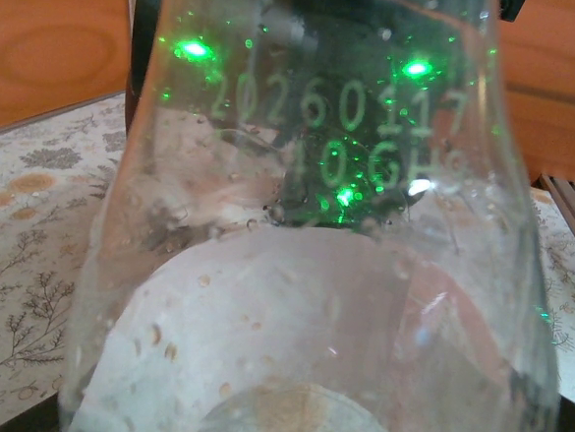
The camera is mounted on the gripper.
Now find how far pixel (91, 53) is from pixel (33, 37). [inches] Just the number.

4.2

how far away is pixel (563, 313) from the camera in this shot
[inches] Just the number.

13.3

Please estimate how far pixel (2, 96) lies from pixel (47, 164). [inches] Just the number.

7.1

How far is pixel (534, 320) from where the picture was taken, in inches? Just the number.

12.5

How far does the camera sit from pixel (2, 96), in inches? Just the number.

20.5

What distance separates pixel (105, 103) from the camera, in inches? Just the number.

24.0

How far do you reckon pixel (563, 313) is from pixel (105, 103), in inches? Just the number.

25.9

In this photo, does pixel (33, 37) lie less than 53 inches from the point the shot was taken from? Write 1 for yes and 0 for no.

1

